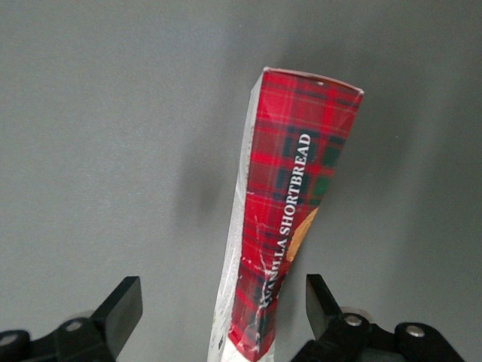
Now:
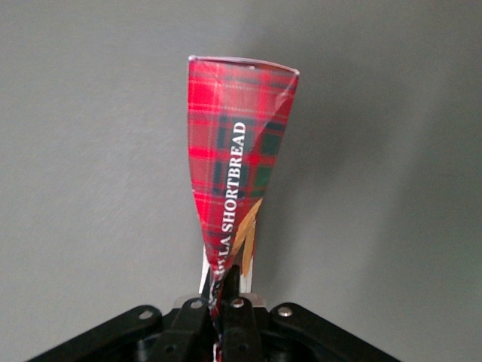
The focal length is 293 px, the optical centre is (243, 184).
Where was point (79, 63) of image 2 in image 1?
[43, 82]
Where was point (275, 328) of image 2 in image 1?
on the gripper
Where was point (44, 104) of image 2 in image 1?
[11, 130]
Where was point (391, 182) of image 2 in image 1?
[403, 177]
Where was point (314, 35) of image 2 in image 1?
[298, 21]
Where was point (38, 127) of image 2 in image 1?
[9, 155]
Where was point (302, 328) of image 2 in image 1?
on the gripper
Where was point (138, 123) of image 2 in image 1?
[113, 140]
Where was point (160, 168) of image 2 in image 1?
[142, 186]
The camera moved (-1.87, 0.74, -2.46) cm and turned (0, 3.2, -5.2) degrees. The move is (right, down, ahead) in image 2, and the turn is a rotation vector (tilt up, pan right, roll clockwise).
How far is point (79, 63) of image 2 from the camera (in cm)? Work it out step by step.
In image 1: (43, 82)
Lens distortion: small
Without the rotation = (43, 82) rotated by (0, -3.2, 5.2) degrees = (29, 59)
Parallax in x = 29 - 79 = -50 px
Pixels from centre = 29 - 243 = -214 px
Depth = (focal length × move right - pixels from centre × move ahead) / parallax = (293 × (-1.87) - (-214) × (-2.46)) / (-50) = (-547.91 - 526.44) / (-50) = -1074.35 / (-50) = 21.5 cm
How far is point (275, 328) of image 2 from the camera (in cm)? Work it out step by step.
In image 1: it moves with the camera, so can't triangulate
Estimated depth ≈ 10.6 cm
